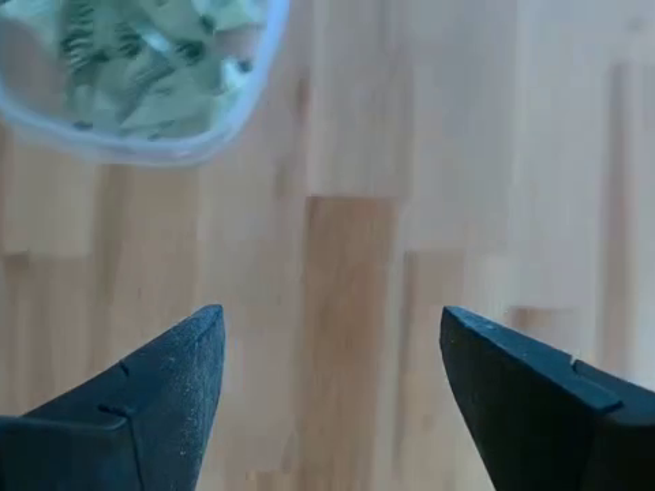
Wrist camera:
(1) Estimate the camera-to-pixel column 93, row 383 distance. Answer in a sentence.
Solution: The distance from the camera to pixel column 93, row 383 is 2.6 inches.
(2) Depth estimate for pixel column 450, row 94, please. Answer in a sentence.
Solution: In this image, the depth of pixel column 450, row 94 is roughly 7.7 inches.
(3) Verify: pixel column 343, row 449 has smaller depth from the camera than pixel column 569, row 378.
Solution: nope
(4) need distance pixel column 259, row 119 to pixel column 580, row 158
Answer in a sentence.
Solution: A string stretched from pixel column 259, row 119 to pixel column 580, row 158 would measure 5.6 inches.
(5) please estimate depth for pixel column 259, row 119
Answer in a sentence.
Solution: The camera is separated from pixel column 259, row 119 by 7.3 inches.
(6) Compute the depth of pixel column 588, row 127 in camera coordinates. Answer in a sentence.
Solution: Looking through the camera, pixel column 588, row 127 is about 8.1 inches away.
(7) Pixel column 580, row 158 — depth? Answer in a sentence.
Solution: The distance from the camera to pixel column 580, row 158 is 8.1 inches.
